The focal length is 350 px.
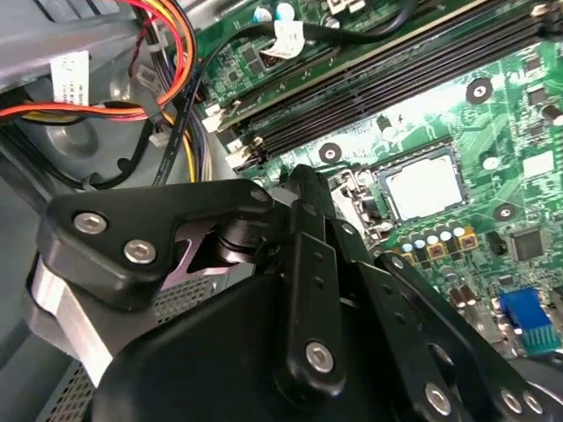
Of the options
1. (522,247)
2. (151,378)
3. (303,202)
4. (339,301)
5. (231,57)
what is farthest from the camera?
(522,247)

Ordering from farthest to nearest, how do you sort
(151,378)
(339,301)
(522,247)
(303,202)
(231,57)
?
(522,247), (231,57), (303,202), (339,301), (151,378)

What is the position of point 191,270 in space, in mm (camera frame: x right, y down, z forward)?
(-26, 18, 102)

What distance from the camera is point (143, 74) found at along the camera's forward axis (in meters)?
0.176

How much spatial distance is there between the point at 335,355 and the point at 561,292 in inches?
9.13

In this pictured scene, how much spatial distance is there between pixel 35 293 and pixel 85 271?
21 millimetres

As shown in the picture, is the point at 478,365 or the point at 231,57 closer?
the point at 478,365

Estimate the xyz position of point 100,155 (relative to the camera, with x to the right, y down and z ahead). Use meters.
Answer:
(-0.108, -0.032, 0.208)

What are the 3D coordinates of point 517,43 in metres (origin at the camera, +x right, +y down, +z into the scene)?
(0.099, -0.069, 0.144)

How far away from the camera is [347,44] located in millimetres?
131

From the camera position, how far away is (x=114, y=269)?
0.067 metres

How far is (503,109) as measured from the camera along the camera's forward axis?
16.5 centimetres

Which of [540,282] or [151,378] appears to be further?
[540,282]

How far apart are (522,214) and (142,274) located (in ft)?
0.685

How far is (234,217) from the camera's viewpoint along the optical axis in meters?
0.105

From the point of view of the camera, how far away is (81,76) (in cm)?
13.5

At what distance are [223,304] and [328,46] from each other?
0.124 metres

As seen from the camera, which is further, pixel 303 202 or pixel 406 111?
pixel 406 111

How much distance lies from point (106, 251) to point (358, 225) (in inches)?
6.08

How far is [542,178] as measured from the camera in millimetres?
183

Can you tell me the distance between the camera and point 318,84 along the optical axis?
16.2 centimetres

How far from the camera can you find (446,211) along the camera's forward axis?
0.198m

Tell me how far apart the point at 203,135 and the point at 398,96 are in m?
0.097
